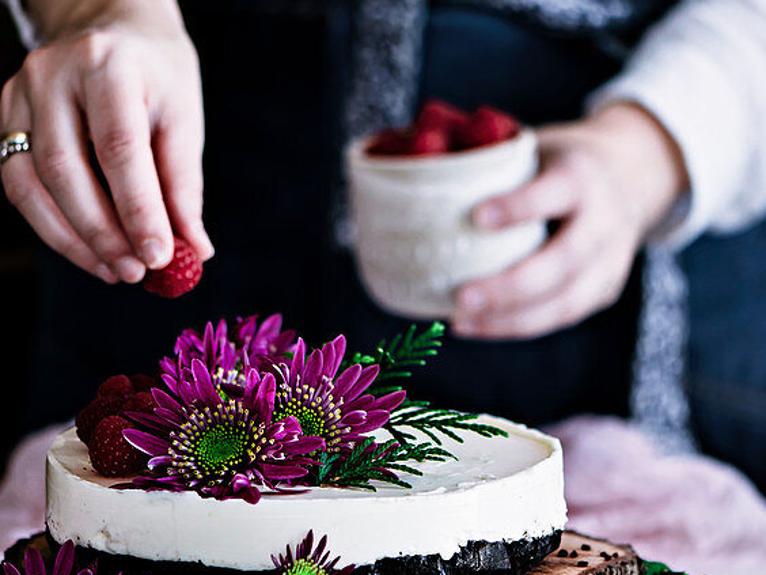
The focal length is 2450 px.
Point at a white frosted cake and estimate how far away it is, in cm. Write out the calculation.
Position in the image: (360, 525)
Edges: (46, 525), (562, 517)
Apparent size = √((562 − 46)² + (525 − 517)²) = 516 px
Physical size ≈ 20.5 cm
Distance = focal length × physical size / apparent size = 2450 × 20.5 / 516 = 97.3 cm
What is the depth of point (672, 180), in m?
1.44
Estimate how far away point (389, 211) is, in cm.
129.4
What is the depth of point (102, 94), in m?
1.07
